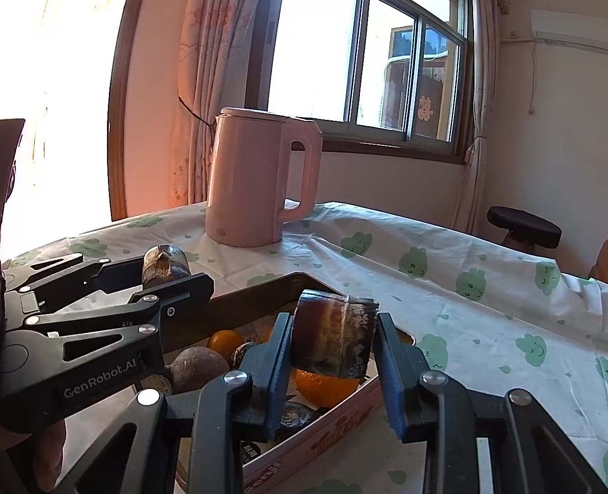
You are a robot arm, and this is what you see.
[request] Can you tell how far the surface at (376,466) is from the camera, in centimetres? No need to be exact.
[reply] 15
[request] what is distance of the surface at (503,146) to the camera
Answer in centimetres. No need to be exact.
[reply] 195
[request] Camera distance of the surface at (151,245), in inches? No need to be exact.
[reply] 17
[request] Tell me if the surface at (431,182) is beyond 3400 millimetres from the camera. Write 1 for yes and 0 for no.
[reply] 0
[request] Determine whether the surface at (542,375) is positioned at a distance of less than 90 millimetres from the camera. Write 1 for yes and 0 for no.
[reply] 0
